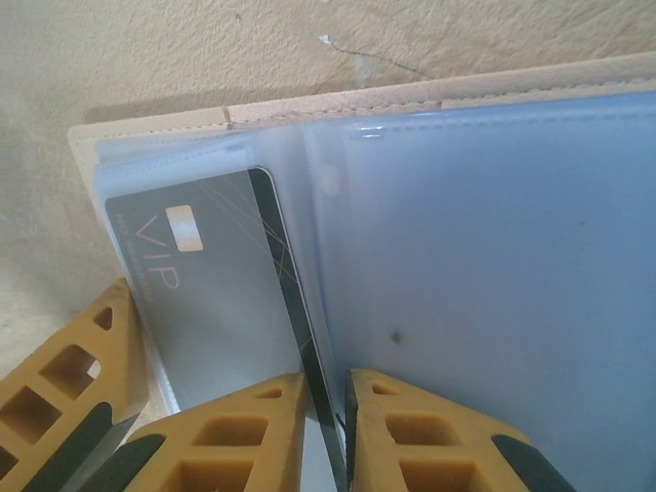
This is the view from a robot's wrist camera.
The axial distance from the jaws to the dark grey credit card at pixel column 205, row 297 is 1.5cm.
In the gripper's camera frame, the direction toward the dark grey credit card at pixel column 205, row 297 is up.
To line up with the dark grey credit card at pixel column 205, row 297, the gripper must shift left.
